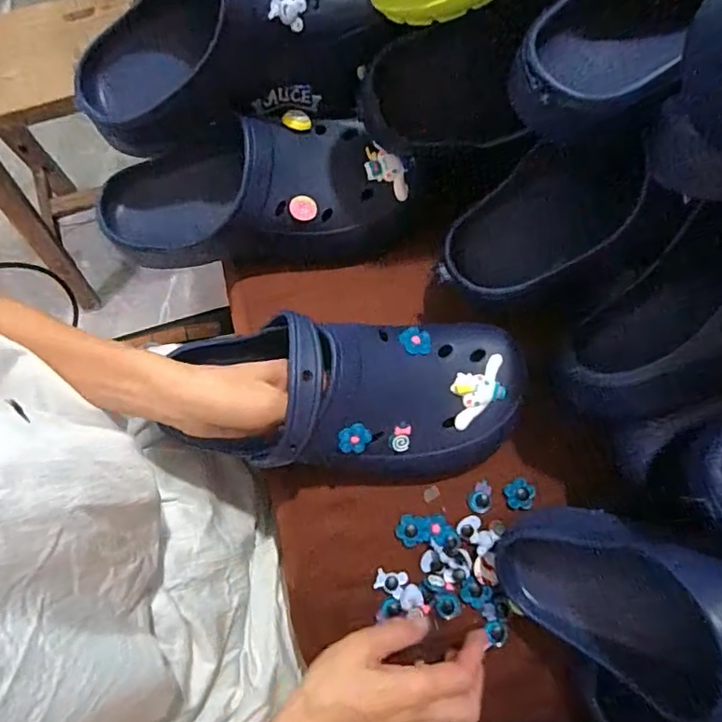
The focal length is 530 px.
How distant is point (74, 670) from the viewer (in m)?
0.24

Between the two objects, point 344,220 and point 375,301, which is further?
point 375,301

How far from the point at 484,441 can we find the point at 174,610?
276 millimetres

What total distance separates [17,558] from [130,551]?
102mm

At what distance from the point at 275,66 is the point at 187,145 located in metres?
0.11

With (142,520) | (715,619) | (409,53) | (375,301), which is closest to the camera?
(715,619)

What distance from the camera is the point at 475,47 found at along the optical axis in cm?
39.6

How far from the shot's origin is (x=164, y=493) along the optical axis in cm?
43.3

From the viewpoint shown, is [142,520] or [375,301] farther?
[375,301]

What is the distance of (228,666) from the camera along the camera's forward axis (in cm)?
48.7

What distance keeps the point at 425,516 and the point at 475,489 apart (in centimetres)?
4.8

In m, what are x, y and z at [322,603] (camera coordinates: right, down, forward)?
(-0.032, 0.202, 0.443)

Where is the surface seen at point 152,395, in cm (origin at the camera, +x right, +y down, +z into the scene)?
(-14.0, 2.3, 35.8)

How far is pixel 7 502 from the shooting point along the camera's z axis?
0.750ft

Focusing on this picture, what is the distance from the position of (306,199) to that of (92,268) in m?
0.98

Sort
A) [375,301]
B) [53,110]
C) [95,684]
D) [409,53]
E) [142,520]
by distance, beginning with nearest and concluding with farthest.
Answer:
[95,684]
[142,520]
[409,53]
[375,301]
[53,110]

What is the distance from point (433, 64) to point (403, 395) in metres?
0.26

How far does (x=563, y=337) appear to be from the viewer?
0.43 meters

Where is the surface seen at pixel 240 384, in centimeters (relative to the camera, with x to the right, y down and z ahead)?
(-8.1, 1.6, 35.8)

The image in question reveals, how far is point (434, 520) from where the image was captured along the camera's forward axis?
0.45 meters

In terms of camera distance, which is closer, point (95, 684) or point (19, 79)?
point (95, 684)

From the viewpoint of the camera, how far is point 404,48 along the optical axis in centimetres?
40.3

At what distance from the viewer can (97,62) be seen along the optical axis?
42.5cm
